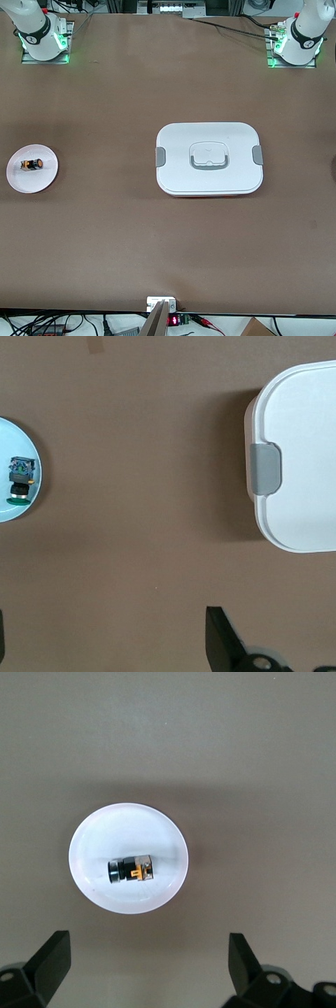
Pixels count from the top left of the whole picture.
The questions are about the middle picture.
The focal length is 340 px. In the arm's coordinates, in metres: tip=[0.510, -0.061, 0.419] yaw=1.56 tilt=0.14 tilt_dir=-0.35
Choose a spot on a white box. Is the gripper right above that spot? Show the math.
White box: pixel (324, 428)
Spot straight below the gripper: (134, 465)
Offset right in the image ≈ 0.233 m
Offset up in the image ≈ 0.070 m
Image right, in the arm's axes = (cos(yaw), sin(yaw)) = (cos(1.56), sin(1.56)) = (0.011, 1.000)
Image up, in the arm's axes = (-sin(yaw), cos(yaw)) = (-1.000, 0.011)
Move = offset right × image right + offset up × image up = 0.233 × (0.011, 1.000) + 0.070 × (-1.000, 0.011) = (-0.067, 0.234) m
New position = tip + move = (0.510, -0.061) + (-0.067, 0.234) = (0.443, 0.173) m
Distance to move = √((-0.067)² + 0.234²) = 0.243 m
Lined up (within 0.02 m)? 0.243 ≥ 0.02, so no
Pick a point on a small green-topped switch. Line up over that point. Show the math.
Small green-topped switch: pixel (21, 480)
Spot straight below the gripper: (134, 465)
Offset right in the image ≈ -0.185 m
Offset up in the image ≈ -0.017 m
Image right, in the arm's axes = (cos(yaw), sin(yaw)) = (cos(1.56), sin(1.56)) = (0.011, 1.000)
Image up, in the arm's axes = (-sin(yaw), cos(yaw)) = (-1.000, 0.011)
Move = offset right × image right + offset up × image up = -0.185 × (0.011, 1.000) + (-0.017) × (-1.000, 0.011) = (0.015, -0.185) m
New position = tip + move = (0.510, -0.061) + (0.015, -0.185) = (0.525, -0.246) m
Distance to move = √(0.015² + (-0.185)²) = 0.186 m
Lined up already (within 0.02 m)? 0.186 ≥ 0.02, so no
